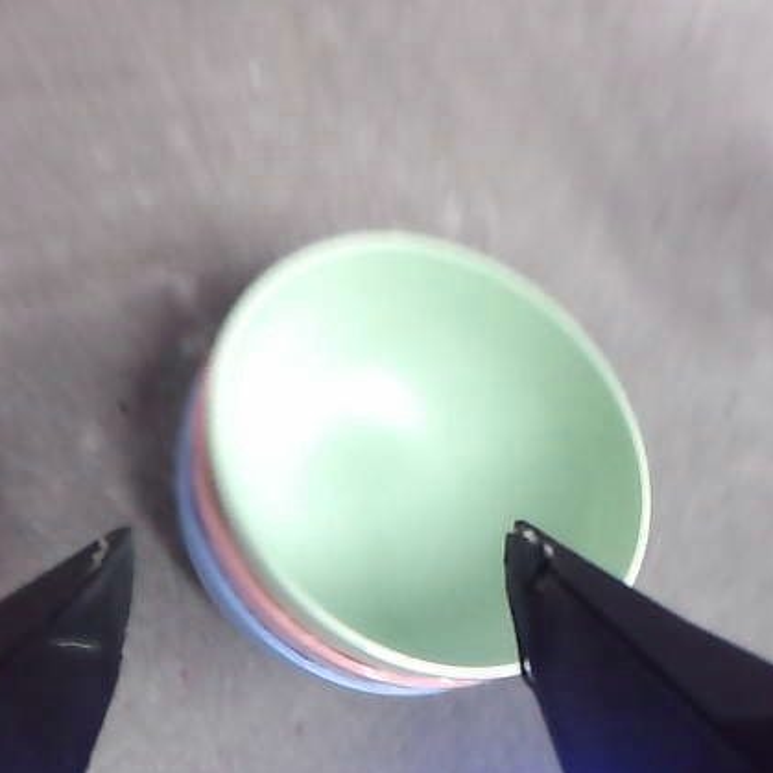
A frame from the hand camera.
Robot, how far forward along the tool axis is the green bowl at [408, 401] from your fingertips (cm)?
20.2

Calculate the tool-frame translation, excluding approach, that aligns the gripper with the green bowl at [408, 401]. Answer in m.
0.035 to the right, then 0.055 down

